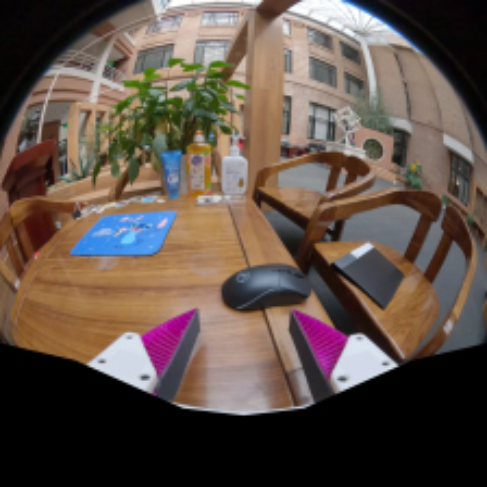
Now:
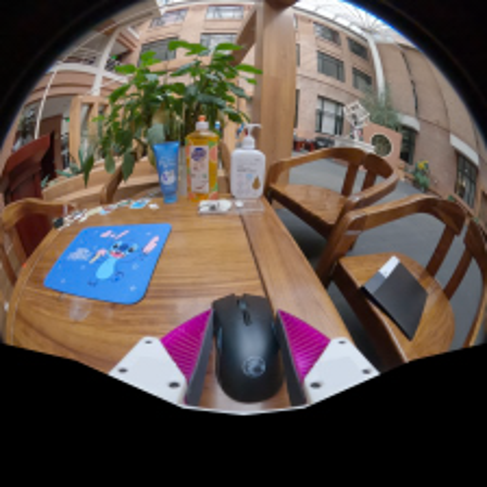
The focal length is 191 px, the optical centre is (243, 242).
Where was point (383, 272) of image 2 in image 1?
[355, 254]
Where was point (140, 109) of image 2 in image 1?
[143, 121]
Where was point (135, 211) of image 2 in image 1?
[146, 204]
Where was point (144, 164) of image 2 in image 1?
[147, 170]
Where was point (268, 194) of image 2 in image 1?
[257, 196]
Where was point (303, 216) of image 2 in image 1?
[286, 213]
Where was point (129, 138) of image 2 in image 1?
[133, 146]
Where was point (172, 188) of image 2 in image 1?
[176, 186]
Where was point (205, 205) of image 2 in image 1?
[201, 198]
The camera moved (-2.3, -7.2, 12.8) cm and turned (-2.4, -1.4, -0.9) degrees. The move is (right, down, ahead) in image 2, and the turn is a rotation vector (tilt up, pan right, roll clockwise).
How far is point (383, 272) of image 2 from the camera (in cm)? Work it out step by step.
Same point in image 1: (355, 254)
Lens distortion: too large to triangulate
Depth by eye ~ 48.2 cm
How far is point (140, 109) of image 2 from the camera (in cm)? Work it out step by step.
Same point in image 1: (143, 121)
Lens distortion: too large to triangulate
Depth by eye ~ 61.5 cm
